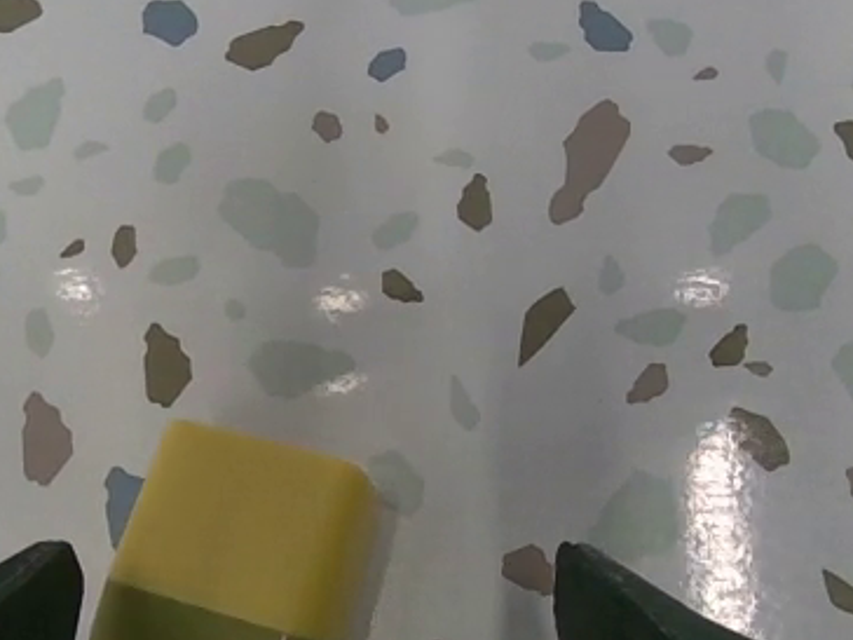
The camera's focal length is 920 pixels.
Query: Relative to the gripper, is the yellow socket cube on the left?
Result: yes
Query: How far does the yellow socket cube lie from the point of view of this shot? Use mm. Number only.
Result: 157
